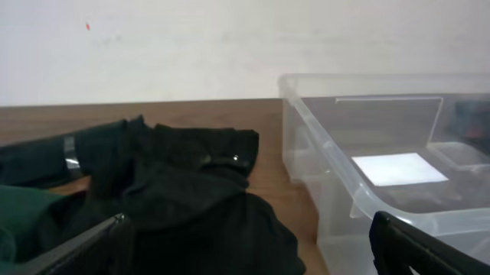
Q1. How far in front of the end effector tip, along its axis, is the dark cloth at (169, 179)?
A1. 14.7 cm or so.

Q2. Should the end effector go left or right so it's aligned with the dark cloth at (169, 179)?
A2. I'd say left.

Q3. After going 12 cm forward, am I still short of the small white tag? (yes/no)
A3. yes

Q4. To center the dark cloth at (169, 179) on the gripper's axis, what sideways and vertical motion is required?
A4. The gripper should go 8.2 cm to the left and 8.5 cm down.

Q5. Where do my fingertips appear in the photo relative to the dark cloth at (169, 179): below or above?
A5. The fingertips appear below the dark cloth at (169, 179) in the photo.

